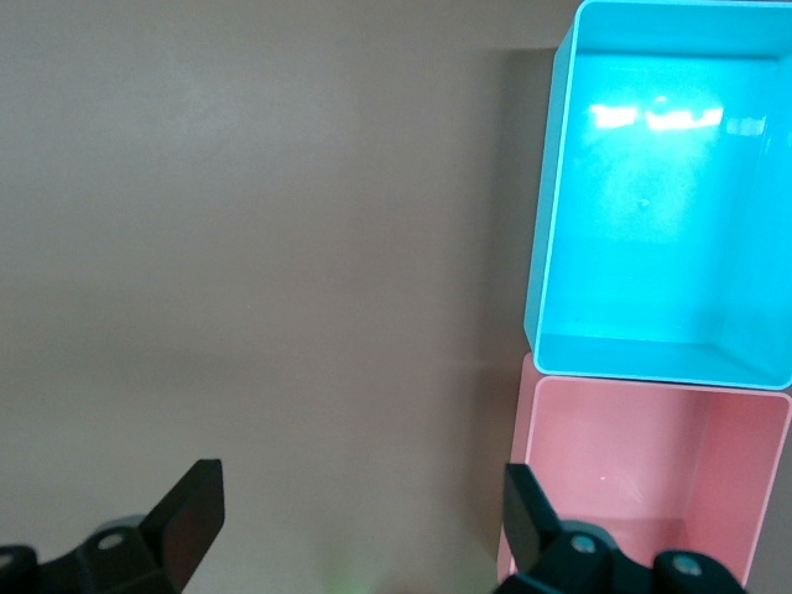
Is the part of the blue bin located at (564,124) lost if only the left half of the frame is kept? Yes
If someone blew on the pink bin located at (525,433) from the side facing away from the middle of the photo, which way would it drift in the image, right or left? Left
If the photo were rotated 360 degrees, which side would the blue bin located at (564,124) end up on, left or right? Right
